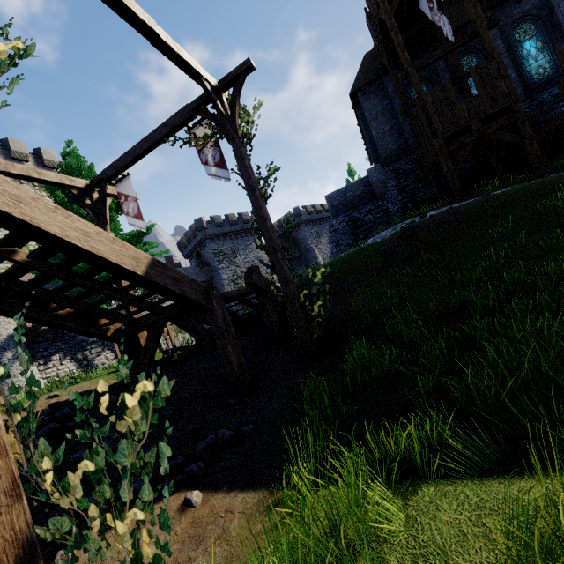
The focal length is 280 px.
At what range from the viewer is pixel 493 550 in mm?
1702

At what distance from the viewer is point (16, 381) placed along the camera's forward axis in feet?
68.0

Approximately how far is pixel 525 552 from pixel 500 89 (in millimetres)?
16030

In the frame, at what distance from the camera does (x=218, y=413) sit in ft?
18.5

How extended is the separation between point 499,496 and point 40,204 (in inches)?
232

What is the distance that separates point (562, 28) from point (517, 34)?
2033 mm

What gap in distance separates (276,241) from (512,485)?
20.5 feet

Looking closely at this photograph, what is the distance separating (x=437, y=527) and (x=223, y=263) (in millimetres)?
42707

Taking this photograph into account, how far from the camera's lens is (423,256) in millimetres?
9758

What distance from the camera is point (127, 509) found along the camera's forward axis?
2016mm

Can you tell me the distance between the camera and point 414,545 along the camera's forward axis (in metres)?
1.89

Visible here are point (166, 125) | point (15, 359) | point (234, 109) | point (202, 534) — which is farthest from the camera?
point (15, 359)

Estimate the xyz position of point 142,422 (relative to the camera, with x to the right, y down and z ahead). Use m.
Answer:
(-0.99, 1.00, 2.01)

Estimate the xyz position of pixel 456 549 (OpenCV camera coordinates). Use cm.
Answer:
(110, 169, 178)

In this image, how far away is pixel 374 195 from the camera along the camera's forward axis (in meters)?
19.9

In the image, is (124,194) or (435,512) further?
(124,194)

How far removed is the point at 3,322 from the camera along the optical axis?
846 inches

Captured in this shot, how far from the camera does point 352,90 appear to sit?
20203 mm

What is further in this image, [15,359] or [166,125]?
[15,359]

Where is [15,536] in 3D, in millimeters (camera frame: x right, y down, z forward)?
(-1694, 1616, 1792)

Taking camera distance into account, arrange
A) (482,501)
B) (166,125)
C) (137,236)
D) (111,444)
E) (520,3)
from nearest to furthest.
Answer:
(482,501)
(111,444)
(166,125)
(137,236)
(520,3)

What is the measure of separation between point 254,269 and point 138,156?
511 cm

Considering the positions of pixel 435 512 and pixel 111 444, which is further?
pixel 111 444
